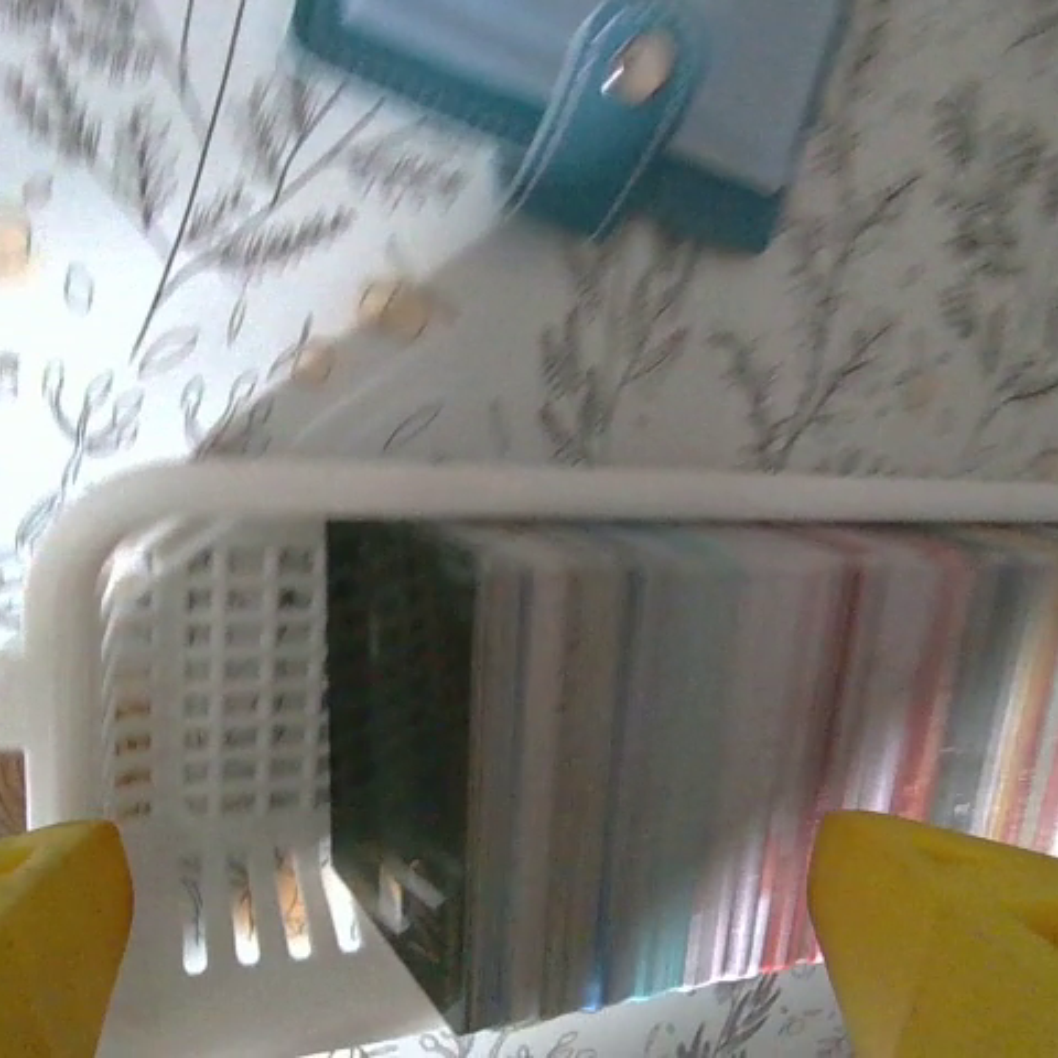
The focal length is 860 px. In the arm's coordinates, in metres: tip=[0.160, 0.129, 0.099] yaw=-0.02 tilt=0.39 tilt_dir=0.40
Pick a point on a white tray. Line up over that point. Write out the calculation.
White tray: at (170, 664)
Where the gripper would land: (312, 603)
Gap right in the picture ≈ -0.028 m
Gap up in the picture ≈ -0.010 m
Picture right, in the arm's axes = (cos(yaw), sin(yaw)) = (cos(-0.02), sin(-0.02)) = (1.000, -0.020)
Picture up, in the arm's axes = (-sin(yaw), cos(yaw)) = (0.020, 1.000)
Move = gap right * picture right + gap up * picture up = -0.028 * (1.000, -0.020) + (-0.010) * (0.020, 1.000) = (-0.028, -0.009) m
Goal = tip + move = (0.160, 0.129) + (-0.028, -0.009) = (0.132, 0.120) m
Distance to move = sqrt((-0.028)^2 + (-0.009)^2) = 0.029 m
Lined up already (within 0.02 m)? 0.029 >= 0.02, so no
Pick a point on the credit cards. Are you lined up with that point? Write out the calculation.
Credit cards: at (697, 752)
Where the gripper would land: (312, 603)
Gap right in the picture ≈ 0.052 m
Gap up in the picture ≈ -0.015 m
Picture right, in the arm's axes = (cos(yaw), sin(yaw)) = (cos(-0.02), sin(-0.02)) = (1.000, -0.020)
Picture up, in the arm's axes = (-sin(yaw), cos(yaw)) = (0.020, 1.000)
Move = gap right * picture right + gap up * picture up = 0.052 * (1.000, -0.020) + (-0.015) * (0.020, 1.000) = (0.052, -0.016) m
Goal = tip + move = (0.160, 0.129) + (0.052, -0.016) = (0.212, 0.113) m
Distance to move = sqrt(0.052^2 + (-0.016)^2) = 0.054 m
Lined up (within 0.02 m)? 0.054 >= 0.02, so no
